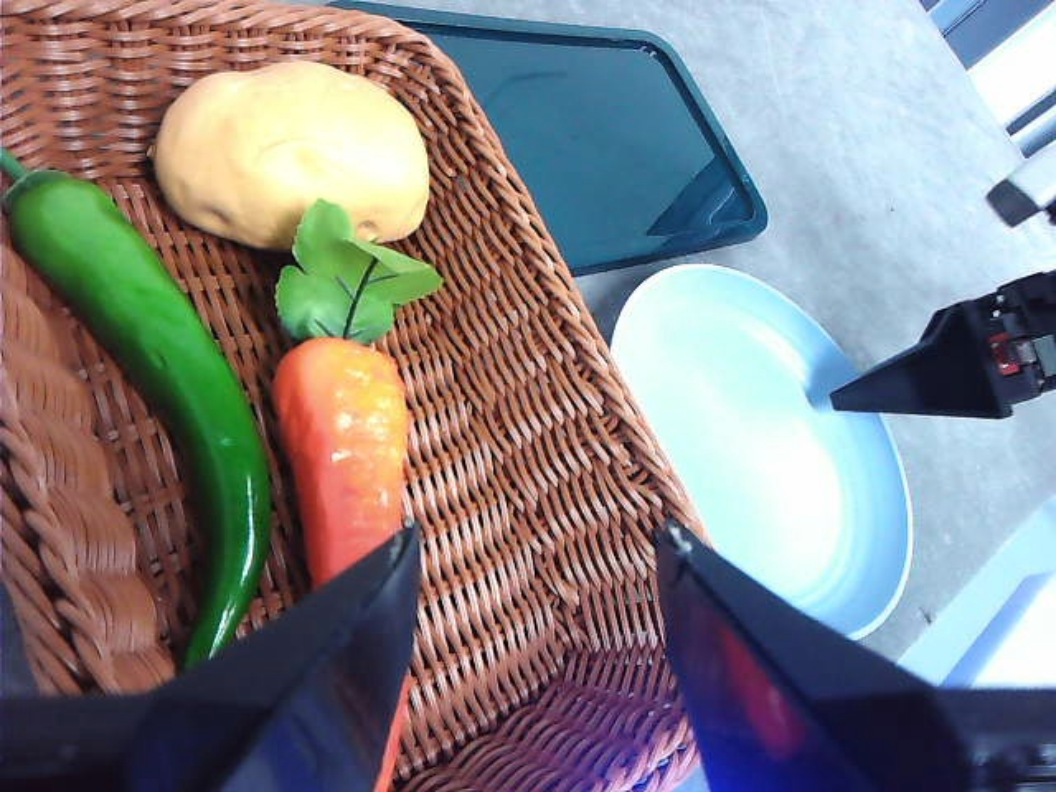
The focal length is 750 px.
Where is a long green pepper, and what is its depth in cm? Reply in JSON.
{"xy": [159, 362], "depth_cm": 22.0}
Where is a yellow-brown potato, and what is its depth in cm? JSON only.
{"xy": [294, 152], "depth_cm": 24.2}
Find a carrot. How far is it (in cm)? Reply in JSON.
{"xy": [344, 454], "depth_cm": 23.2}
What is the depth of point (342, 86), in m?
0.258
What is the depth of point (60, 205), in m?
0.223
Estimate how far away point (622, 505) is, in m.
0.281
